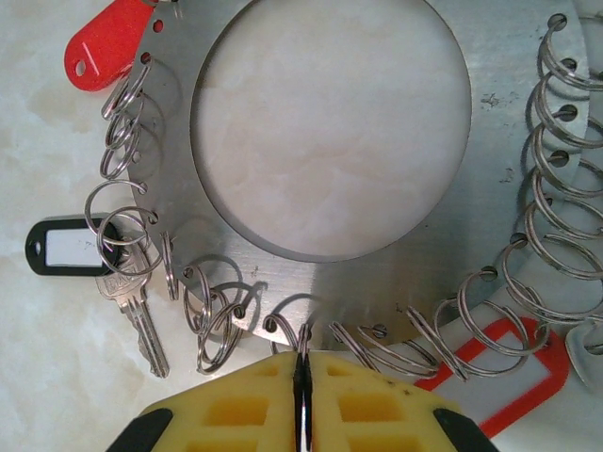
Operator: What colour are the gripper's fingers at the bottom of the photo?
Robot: Yellow, with dark parts
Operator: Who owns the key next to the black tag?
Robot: Can't tell from the photo
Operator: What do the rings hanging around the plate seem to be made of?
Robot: Metal, perhaps steel
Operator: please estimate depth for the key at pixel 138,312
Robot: around 13.5 centimetres
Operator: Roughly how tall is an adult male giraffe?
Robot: About 5 to 5.5 metres
